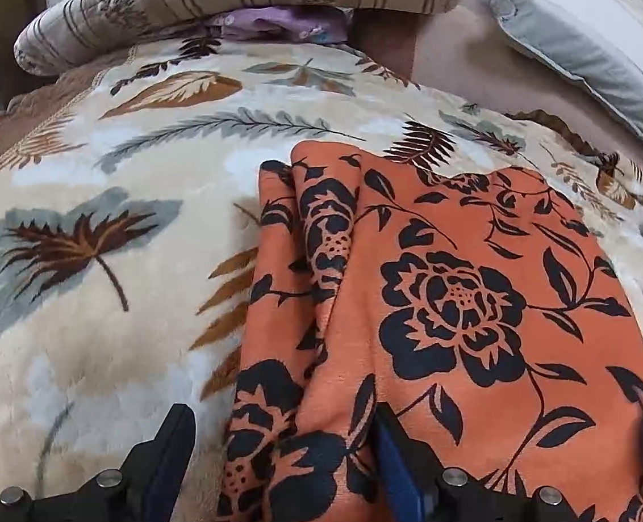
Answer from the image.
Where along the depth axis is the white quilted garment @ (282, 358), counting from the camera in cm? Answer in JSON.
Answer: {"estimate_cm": null}
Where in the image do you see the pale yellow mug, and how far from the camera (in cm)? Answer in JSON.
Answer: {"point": null, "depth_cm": null}
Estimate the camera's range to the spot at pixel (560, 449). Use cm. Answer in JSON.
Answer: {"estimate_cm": 9.9}
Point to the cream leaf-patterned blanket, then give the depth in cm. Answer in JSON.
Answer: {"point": [50, 328], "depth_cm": 13.5}
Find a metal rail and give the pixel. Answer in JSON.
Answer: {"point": null}
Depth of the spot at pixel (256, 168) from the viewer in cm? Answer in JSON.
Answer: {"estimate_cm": 26.4}
